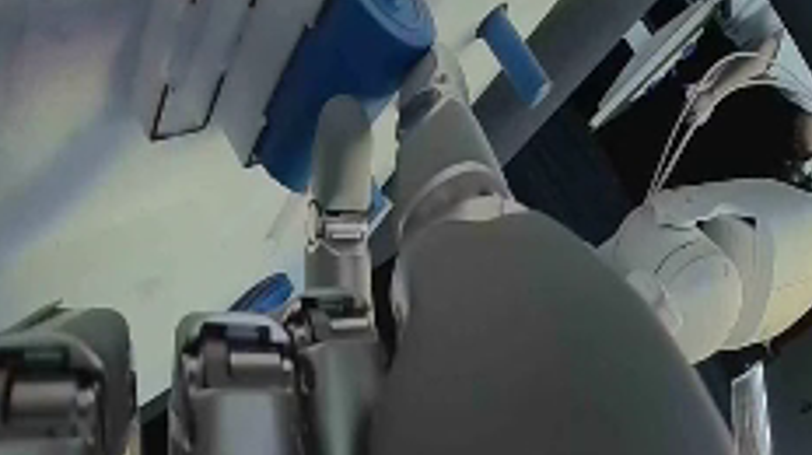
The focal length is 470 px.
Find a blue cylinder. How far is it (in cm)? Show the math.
Location: (372, 26)
Edge pixels: (297, 44), (379, 109)
Size in pixels = sqrt((379 - 297)^2 + (109 - 44)^2) = 105 px
True size ≈ 2.7 cm
Distance = focal length * true size / size in pixels = 470 * 2.7 / 105 = 12.1 cm
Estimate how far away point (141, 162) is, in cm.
13.9
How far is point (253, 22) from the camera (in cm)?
11.1
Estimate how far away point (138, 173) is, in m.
0.14
